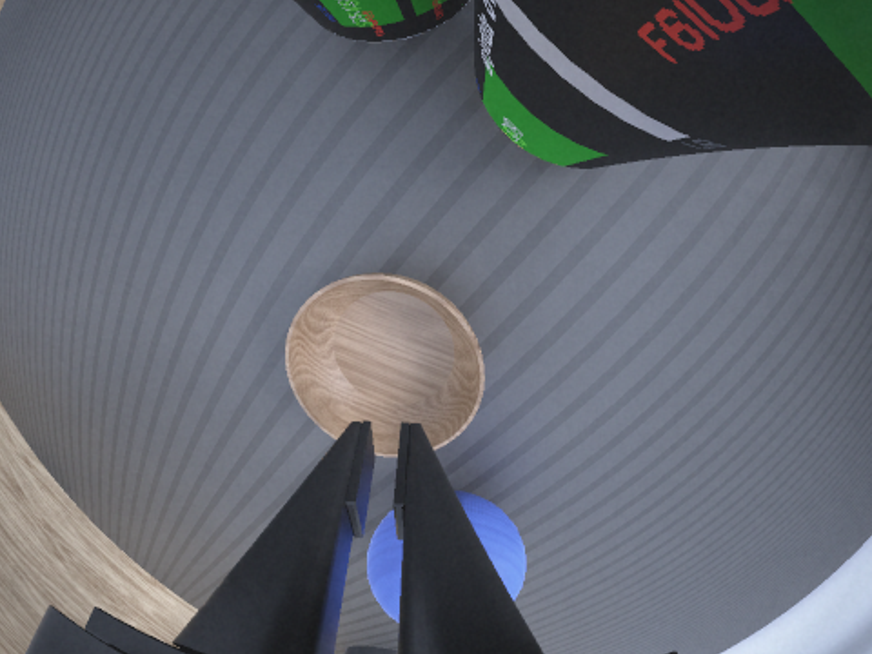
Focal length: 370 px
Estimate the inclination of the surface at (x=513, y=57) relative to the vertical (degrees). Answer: 0°
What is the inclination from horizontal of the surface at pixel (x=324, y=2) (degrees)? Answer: 90°
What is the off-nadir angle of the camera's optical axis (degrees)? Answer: 22°
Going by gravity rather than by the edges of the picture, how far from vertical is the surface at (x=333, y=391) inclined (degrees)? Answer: 33°
